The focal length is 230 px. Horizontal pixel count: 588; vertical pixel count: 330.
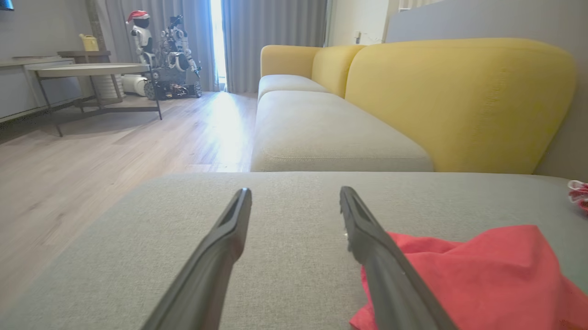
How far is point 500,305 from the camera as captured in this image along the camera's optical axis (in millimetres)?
167

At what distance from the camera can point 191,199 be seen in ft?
1.210

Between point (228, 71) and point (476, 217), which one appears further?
point (228, 71)

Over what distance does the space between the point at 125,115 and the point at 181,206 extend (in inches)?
91.33

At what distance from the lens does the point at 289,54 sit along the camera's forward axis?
103.43 inches

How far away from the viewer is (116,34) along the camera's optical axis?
293.1 cm

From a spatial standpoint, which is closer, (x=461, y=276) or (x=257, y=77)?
(x=461, y=276)

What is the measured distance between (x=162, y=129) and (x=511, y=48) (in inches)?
80.78

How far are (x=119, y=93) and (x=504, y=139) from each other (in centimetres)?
339.3

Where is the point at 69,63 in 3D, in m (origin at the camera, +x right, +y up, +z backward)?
(-2.004, 0.994, -1.892)

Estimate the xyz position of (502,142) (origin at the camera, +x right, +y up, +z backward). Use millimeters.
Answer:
(593, 93, -616)

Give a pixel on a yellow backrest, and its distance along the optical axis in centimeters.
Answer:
[460, 101], 64.4 centimeters

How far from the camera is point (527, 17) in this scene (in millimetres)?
695

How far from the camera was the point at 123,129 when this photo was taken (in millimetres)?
1759

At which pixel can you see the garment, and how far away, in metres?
[482, 275], 0.188 metres

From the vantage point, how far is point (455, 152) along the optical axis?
67.1 centimetres

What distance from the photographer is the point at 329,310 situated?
21.0cm

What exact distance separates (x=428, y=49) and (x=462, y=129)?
376mm

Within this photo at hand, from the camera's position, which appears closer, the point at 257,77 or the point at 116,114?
the point at 116,114
